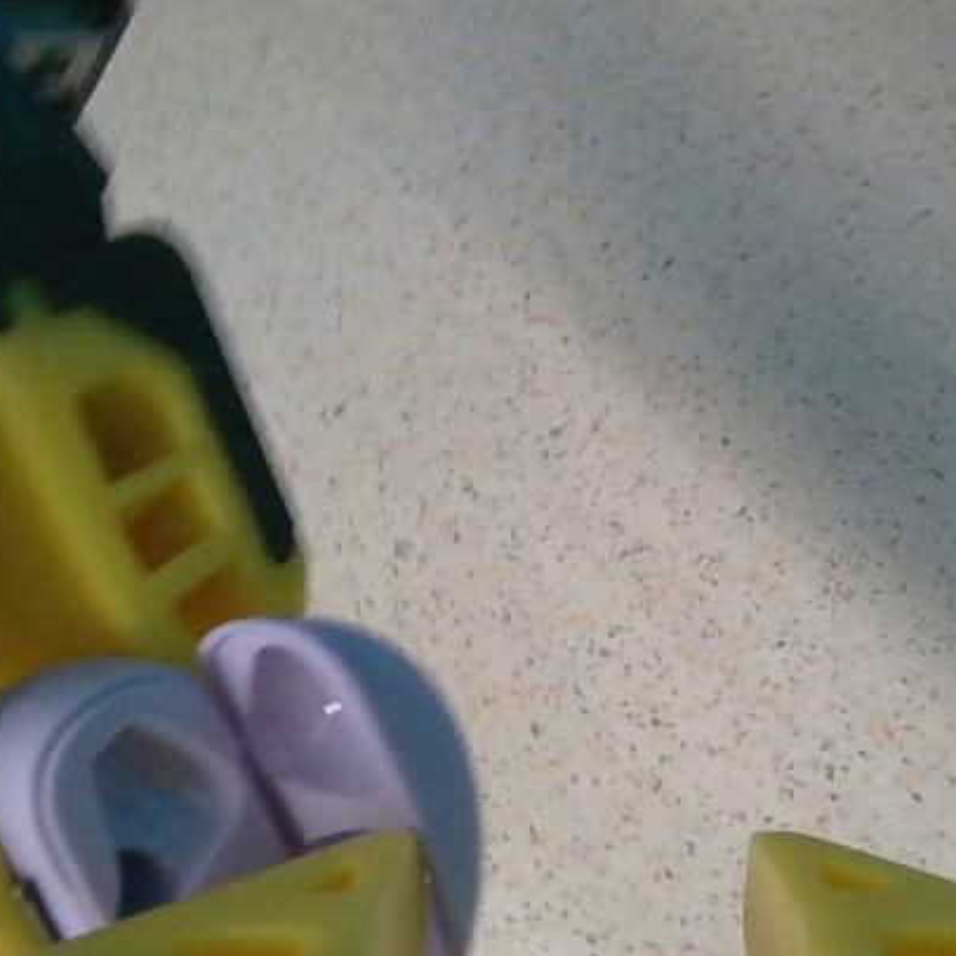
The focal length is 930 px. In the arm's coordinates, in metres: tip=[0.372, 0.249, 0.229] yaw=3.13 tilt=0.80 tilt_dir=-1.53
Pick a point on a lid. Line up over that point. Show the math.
Lid: pixel (344, 761)
Where the gripper would land: (622, 868)
Offset right in the picture ≈ -0.022 m
Offset up in the picture ≈ 0.011 m
Picture right, in the arm's axes = (cos(yaw), sin(yaw)) = (cos(3.13), sin(3.13)) = (-1.000, 0.012)
Picture up, in the arm's axes = (-sin(yaw), cos(yaw)) = (-0.012, -1.000)
Move = offset right × picture right + offset up × picture up = -0.022 × (-1.000, 0.012) + 0.011 × (-0.012, -1.000) = (0.022, -0.011) m
Goal = tip + move = (0.372, 0.249) + (0.022, -0.011) = (0.394, 0.238) m
Length of the move = √(0.022² + (-0.011)²) = 0.025 m
Already lined up (within 0.02 m)? 0.025 ≥ 0.02, so no
